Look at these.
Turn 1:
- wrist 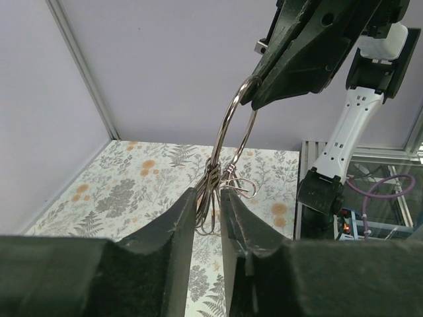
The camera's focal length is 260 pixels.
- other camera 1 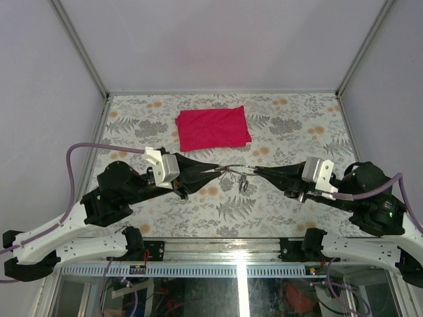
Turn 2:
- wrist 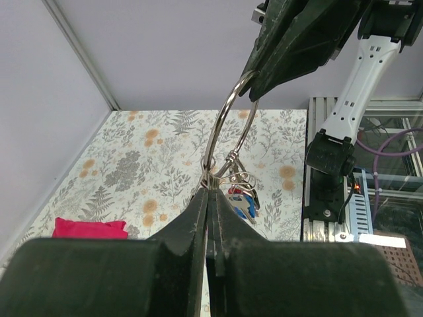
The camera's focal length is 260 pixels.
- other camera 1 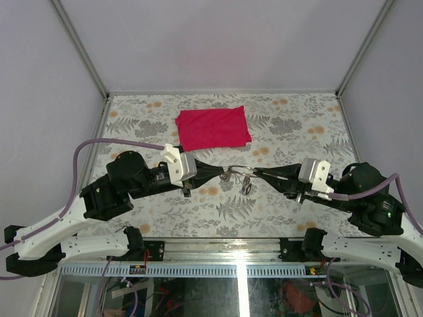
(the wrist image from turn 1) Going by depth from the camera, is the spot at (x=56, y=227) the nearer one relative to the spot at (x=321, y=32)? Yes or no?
no
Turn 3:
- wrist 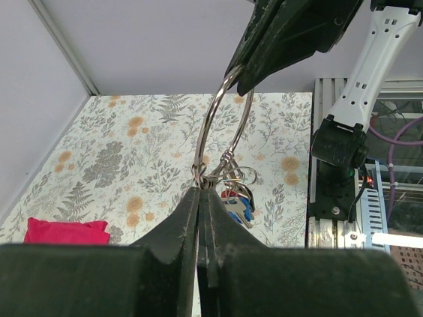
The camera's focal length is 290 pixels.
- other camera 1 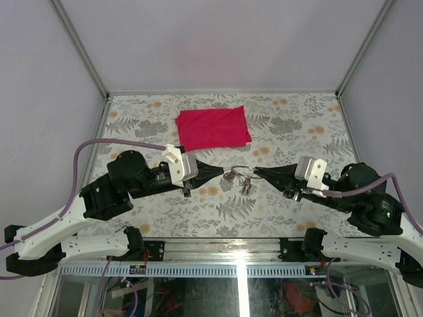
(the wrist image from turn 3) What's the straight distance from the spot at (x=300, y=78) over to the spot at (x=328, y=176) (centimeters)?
35.1 centimetres
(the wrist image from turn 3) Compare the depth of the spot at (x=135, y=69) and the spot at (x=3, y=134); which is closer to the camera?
the spot at (x=3, y=134)
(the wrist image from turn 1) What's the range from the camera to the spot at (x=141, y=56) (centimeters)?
80.3 centimetres
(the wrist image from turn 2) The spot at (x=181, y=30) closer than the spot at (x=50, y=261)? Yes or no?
no
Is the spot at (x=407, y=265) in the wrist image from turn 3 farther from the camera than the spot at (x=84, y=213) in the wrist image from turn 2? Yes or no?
no
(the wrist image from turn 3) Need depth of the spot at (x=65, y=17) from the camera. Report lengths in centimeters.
80.8 centimetres
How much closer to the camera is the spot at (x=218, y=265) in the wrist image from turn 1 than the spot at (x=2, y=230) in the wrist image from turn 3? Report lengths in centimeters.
13.6 centimetres
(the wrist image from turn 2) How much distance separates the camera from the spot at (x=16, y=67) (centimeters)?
67.7 centimetres
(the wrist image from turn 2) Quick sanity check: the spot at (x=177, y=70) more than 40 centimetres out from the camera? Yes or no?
yes
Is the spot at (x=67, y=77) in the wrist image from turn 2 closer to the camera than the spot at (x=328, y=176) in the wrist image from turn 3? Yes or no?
no
